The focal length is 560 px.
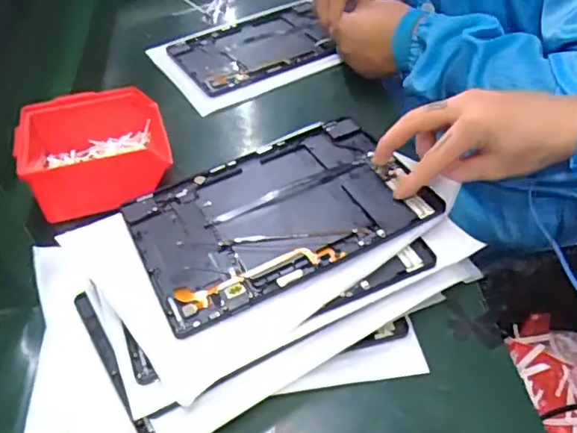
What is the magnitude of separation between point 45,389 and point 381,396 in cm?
24.0

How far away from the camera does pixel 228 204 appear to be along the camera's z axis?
1.570 feet

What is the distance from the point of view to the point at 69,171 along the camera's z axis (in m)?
0.496

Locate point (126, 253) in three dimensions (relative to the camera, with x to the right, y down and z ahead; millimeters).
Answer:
(-132, 30, 454)

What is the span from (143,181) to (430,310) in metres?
0.281

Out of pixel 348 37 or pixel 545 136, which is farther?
pixel 348 37

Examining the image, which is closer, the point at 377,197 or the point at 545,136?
the point at 545,136

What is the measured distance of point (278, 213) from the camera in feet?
1.537

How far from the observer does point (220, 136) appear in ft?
2.072

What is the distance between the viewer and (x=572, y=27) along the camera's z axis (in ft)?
1.635

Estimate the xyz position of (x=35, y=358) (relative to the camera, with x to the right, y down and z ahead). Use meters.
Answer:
(-0.192, 0.108, 0.421)

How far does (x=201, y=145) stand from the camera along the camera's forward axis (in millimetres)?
617

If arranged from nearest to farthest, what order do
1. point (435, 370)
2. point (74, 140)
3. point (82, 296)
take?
point (435, 370) < point (82, 296) < point (74, 140)

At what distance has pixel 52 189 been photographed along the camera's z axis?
50.3 centimetres

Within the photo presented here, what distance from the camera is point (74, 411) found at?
38.4 cm

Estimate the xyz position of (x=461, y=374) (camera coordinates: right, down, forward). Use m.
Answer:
(0.121, 0.111, 0.389)

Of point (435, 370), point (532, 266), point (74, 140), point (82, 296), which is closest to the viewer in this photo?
point (435, 370)

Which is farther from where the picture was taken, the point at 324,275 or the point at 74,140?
the point at 74,140

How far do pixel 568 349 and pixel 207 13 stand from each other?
70.2 centimetres

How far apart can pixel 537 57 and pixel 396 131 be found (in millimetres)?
189

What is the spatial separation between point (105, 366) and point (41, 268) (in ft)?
0.354

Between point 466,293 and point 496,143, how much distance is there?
118 millimetres

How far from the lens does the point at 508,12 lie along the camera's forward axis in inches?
21.87
